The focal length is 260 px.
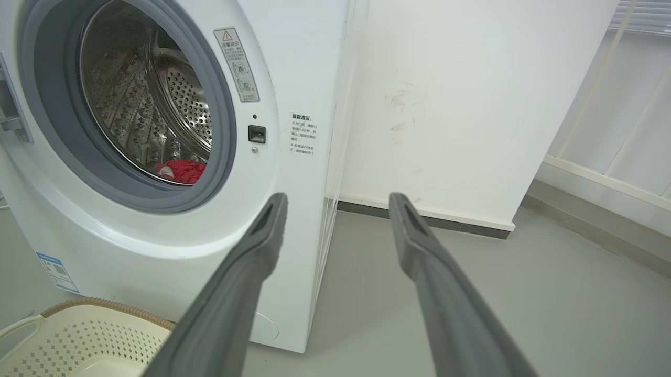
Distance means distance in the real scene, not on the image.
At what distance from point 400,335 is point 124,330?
22.64 inches

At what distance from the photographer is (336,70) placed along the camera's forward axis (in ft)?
0.891

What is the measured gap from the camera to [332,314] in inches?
25.55

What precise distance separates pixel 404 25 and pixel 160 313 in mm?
964

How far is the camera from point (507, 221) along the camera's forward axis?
972mm

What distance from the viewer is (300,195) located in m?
0.349

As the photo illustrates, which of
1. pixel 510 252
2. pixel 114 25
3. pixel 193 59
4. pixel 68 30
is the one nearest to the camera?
pixel 193 59

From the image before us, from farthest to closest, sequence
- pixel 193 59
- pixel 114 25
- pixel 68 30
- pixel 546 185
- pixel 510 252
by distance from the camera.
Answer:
pixel 546 185, pixel 510 252, pixel 114 25, pixel 68 30, pixel 193 59

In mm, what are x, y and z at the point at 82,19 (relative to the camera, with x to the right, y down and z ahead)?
(-376, -249, 362)

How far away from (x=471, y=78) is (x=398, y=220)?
86.3cm

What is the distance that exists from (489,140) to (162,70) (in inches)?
40.22

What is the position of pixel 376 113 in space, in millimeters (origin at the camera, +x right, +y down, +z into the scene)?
(144, -243, 874)

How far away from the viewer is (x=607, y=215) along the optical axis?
1.153m

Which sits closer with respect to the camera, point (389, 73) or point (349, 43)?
point (349, 43)

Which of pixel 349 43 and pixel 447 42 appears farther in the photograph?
pixel 447 42

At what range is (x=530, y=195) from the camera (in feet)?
4.081

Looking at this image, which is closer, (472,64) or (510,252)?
(472,64)

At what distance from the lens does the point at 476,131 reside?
2.786ft

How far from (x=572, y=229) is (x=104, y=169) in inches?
63.93

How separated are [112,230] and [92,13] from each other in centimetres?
35.7

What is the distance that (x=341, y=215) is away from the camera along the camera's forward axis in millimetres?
1028

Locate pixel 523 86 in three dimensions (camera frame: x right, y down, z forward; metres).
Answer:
(0.577, -0.302, 0.770)

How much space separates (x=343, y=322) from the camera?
24.94 inches
